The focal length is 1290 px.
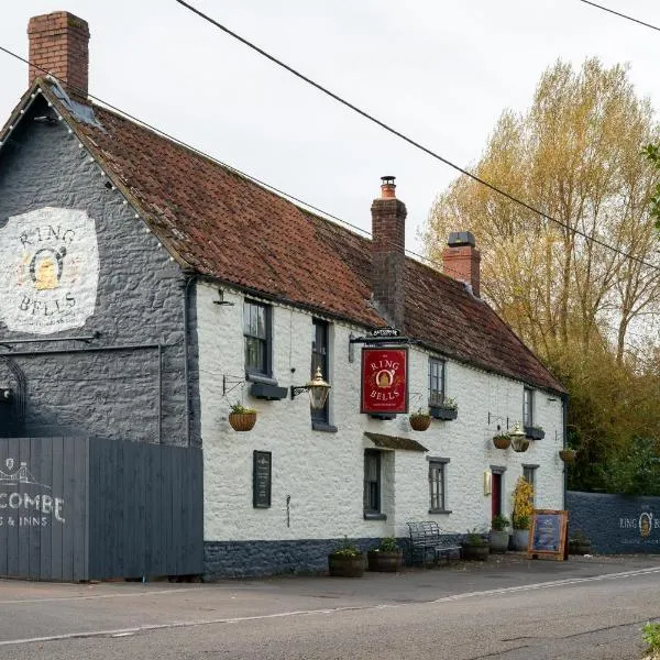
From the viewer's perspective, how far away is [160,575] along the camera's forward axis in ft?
68.0

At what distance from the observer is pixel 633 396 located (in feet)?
137

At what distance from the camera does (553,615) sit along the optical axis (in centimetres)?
1567

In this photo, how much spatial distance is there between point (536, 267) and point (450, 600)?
24.9 meters

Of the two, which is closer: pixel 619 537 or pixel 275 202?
pixel 275 202

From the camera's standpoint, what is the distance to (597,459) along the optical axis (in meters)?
42.9

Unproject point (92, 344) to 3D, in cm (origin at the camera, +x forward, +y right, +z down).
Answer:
(2294, -421, 26)

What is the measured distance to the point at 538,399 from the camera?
124 ft

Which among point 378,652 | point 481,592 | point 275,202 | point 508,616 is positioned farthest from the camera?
point 275,202

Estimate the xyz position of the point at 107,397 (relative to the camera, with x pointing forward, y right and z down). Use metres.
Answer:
(22.66, -3.91, 1.19)

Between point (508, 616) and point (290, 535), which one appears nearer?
point (508, 616)

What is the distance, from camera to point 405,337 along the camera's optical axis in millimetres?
26641

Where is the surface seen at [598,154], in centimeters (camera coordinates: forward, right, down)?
(4291, 893, -583)

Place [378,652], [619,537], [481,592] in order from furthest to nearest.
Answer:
1. [619,537]
2. [481,592]
3. [378,652]

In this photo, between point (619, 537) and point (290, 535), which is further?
point (619, 537)

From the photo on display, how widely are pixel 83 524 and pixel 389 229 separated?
43.0ft

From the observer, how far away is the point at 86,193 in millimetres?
23203

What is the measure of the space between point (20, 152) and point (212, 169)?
15.8ft

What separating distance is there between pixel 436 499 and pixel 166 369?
10.6m

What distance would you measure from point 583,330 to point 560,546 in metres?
12.7

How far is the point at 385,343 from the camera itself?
2681 centimetres

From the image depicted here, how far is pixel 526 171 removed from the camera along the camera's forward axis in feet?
143

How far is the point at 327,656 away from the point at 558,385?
2869cm
